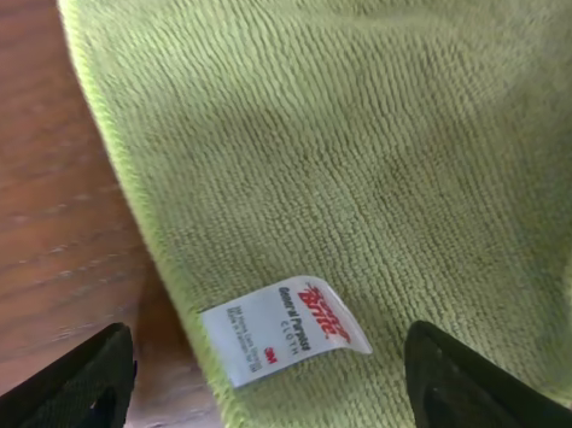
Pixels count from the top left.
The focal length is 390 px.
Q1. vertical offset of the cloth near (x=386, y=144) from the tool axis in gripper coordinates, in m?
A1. 0.044 m up

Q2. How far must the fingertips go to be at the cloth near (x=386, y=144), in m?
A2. 0.062 m

